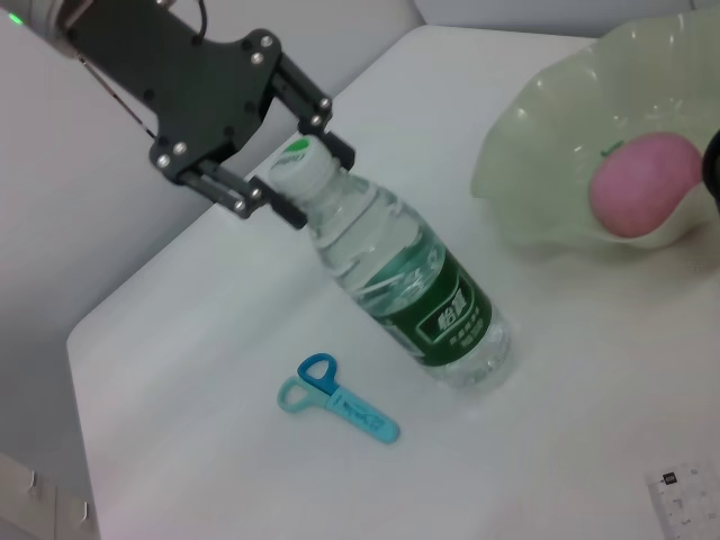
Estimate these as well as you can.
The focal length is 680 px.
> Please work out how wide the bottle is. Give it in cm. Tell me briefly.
Around 5.5 cm across.
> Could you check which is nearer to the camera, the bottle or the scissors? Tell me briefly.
The bottle is nearer.
